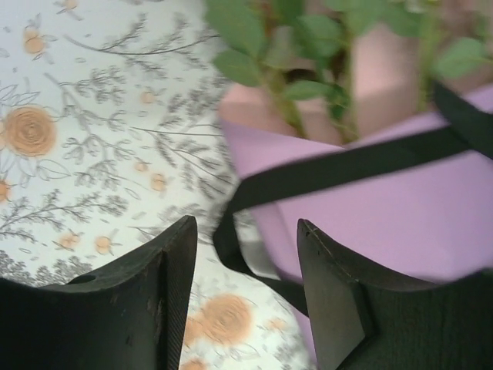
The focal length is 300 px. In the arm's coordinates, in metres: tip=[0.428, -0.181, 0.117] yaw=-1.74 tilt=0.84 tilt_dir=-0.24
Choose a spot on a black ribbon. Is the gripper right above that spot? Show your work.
Black ribbon: at (470, 130)
Going straight down, the gripper lands at: (239, 207)
Error right in the image ~ 0.168 m
Error up in the image ~ 0.056 m
Image right, in the arm's axes = (cos(yaw), sin(yaw)) = (cos(-1.74), sin(-1.74)) = (-0.168, -0.986)
Image up, in the arm's axes = (-sin(yaw), cos(yaw)) = (0.986, -0.168)
Move = error right * image right + error up * image up = 0.168 * (-0.168, -0.986) + 0.056 * (0.986, -0.168) = (0.027, -0.175) m
Goal = tip + move = (0.428, -0.181) + (0.027, -0.175) = (0.455, -0.356) m
Length of the move = sqrt(0.027**2 + (-0.175)**2) = 0.177 m
Lined up (within 0.02 m)? 0.177 >= 0.02, so no
